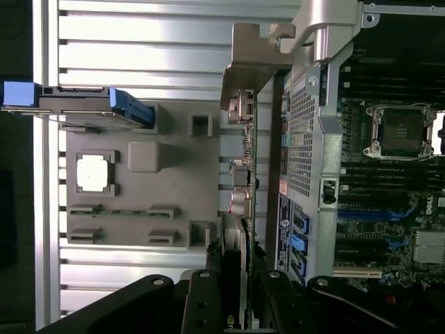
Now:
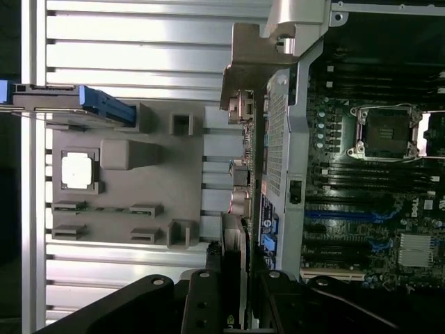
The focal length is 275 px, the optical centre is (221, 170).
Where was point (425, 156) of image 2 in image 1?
[440, 154]
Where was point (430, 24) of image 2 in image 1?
out of view
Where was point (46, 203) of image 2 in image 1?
[59, 206]
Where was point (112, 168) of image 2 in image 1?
[141, 171]
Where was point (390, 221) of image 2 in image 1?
[406, 219]
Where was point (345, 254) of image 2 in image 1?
[362, 252]
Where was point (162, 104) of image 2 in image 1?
[178, 105]
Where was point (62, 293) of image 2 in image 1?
[76, 297]
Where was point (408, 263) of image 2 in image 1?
[423, 259]
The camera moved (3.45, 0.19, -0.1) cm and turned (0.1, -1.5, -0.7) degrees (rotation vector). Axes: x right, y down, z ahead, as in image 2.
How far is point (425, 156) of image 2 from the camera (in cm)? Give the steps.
Match in image 1: (440, 154)
Lens distortion: small
With the camera's turn undone = (440, 154) rotated by (-0.1, 1.5, 0.7) degrees = (452, 157)
Shift in x = 452 - 425 = 27 px
Pixels from centre = 452 - 221 = 231 px
Depth = (focal length * move right - pixels from centre * move ahead) / shift = (275 * 3.45 - 231 * (-0.1)) / 27 = (948.75 - (-23.1)) / 27 = 971.85 / 27 = 36.0 cm
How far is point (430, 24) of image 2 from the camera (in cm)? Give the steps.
Match in image 1: out of view, so can't triangulate
Estimated depth ≈ 23.8 cm
